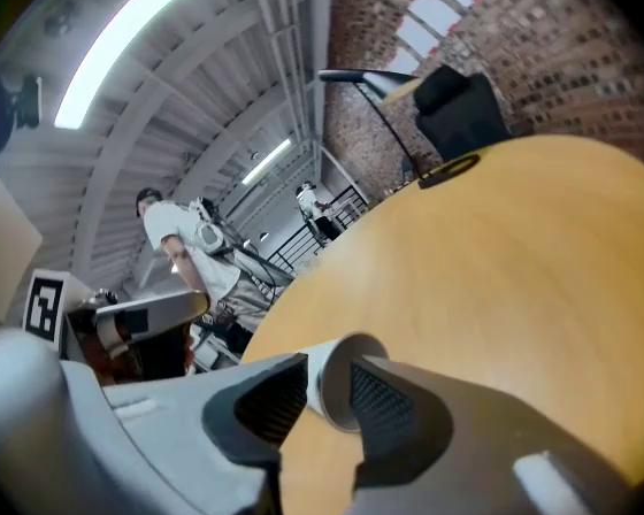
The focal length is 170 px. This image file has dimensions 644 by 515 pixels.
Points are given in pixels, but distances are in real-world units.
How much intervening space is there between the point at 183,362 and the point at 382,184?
406.4cm

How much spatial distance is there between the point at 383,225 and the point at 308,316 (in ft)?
1.18

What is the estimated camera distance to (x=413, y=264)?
261 mm

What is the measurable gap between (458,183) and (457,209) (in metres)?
0.16

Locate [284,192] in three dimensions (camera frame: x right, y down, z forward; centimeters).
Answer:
(-105.0, -183.3, 472.2)

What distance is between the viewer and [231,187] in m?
4.15

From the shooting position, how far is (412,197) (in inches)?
21.92

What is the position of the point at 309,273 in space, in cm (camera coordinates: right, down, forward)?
(-4.9, 6.3, 69.8)

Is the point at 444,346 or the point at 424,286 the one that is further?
the point at 424,286

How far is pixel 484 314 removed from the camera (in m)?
0.12

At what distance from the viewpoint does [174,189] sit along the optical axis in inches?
100.33

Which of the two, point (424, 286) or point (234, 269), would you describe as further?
point (234, 269)

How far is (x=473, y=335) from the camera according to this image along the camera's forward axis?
0.11m

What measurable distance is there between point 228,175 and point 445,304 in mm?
4565

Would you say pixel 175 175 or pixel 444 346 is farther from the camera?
pixel 175 175

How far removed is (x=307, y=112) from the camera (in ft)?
10.08

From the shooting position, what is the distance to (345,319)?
0.905 ft
